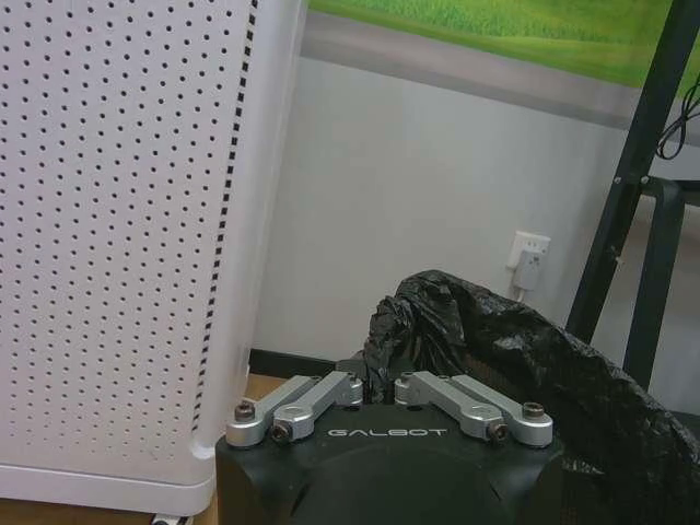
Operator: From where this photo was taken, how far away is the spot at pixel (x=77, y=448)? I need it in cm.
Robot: Around 47.1cm.
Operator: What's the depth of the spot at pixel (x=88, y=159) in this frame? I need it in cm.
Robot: It's 40.6cm away.
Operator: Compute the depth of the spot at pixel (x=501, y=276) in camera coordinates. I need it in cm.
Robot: About 96.9cm from the camera.
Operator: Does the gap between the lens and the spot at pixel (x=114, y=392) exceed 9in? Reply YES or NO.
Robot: YES
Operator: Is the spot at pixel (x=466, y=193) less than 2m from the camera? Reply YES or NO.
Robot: YES
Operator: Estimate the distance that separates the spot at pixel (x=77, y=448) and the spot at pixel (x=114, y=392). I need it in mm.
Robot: Estimated: 82mm.
